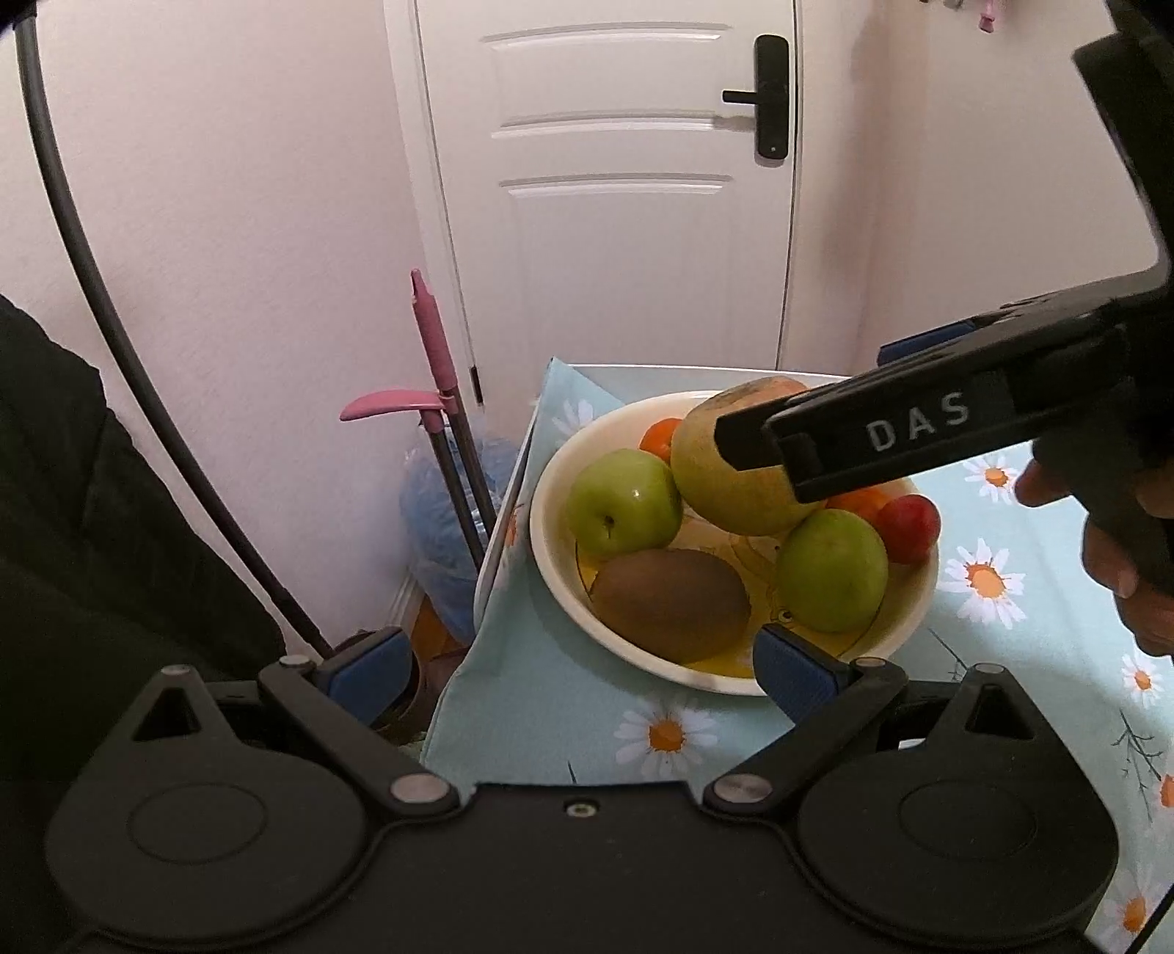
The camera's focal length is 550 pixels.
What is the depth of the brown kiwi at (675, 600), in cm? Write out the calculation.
Actual size ≈ 6.3 cm
Opposite edges: (602, 568), (744, 631)
Apparent size = √((744 - 602)² + (631 - 568)²) = 155 px
Distance from the camera = focal length · actual size / apparent size = 550 · 6.3 / 155 = 22.4 cm
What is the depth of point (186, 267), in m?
0.469
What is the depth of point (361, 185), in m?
0.818
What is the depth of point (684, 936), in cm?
3.8
